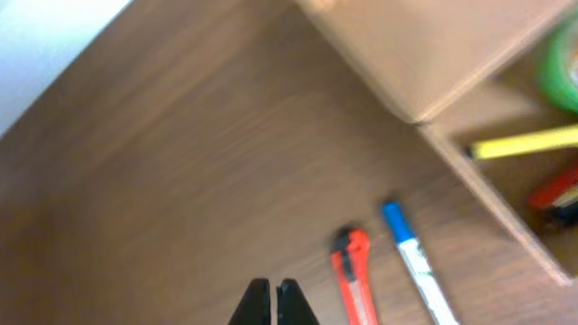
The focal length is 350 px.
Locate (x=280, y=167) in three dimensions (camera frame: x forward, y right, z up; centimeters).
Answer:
(38.8, -1.0, -0.6)

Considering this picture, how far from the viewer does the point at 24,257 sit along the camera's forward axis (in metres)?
0.56

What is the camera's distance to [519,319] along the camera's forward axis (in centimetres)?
31.3

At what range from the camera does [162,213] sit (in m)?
0.45

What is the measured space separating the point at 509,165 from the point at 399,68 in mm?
145

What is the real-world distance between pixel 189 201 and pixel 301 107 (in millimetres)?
183

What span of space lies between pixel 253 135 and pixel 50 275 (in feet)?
1.38

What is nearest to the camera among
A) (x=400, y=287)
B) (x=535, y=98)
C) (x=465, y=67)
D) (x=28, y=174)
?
(x=465, y=67)

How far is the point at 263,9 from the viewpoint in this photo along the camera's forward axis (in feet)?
1.27

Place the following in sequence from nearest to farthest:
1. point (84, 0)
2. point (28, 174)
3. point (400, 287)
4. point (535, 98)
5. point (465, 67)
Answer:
point (465, 67) < point (535, 98) < point (400, 287) < point (84, 0) < point (28, 174)

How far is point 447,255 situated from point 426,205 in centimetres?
5.0

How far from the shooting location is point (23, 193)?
0.55 metres

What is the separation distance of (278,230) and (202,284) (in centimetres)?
12.9

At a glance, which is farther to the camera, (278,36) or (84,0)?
(84,0)

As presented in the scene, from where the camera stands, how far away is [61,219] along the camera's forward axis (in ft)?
1.71

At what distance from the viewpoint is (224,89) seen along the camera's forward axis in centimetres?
40.9

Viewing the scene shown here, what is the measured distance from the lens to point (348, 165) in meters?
0.36

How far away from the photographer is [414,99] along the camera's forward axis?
0.24 m

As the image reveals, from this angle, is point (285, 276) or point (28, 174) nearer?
point (285, 276)

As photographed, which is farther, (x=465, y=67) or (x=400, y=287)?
(x=400, y=287)

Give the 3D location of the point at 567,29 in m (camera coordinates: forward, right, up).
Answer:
(0.252, 0.196, 0.094)

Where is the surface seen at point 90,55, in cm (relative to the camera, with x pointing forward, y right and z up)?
(48.3, -27.8, 15.0)

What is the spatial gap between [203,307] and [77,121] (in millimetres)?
320
